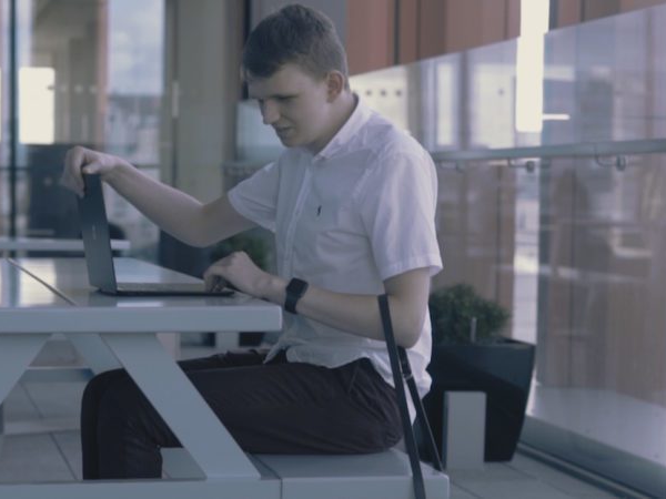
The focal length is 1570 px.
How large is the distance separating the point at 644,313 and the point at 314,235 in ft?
7.61

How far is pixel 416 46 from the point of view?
21.0 ft

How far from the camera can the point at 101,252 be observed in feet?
9.00

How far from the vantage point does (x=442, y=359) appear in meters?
5.04

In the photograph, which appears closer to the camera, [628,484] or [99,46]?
[628,484]

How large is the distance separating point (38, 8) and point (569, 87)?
19.9 feet

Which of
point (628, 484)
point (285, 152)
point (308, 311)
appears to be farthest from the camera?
point (628, 484)

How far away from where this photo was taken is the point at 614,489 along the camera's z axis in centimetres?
475

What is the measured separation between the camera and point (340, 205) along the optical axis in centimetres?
258

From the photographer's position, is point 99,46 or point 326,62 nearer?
point 326,62

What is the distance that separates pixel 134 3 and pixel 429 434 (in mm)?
8516

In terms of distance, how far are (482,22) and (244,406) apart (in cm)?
346

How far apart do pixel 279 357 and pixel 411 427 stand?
0.33 metres

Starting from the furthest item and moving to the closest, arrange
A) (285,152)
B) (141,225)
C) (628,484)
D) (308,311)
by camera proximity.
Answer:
(141,225), (628,484), (285,152), (308,311)

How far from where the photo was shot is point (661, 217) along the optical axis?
4568 millimetres

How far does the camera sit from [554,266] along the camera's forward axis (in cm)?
535

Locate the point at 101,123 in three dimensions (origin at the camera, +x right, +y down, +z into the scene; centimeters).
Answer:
(-156, -85, 1055)

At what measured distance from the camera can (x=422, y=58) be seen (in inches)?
250

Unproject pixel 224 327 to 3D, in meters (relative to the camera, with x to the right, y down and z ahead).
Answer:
(-0.16, 0.12, 2.33)

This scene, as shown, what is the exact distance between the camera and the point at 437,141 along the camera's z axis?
250 inches

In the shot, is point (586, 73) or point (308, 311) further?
point (586, 73)

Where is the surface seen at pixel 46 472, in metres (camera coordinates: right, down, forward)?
(-0.91, 0.71, 4.92)

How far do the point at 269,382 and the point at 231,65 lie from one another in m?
8.11
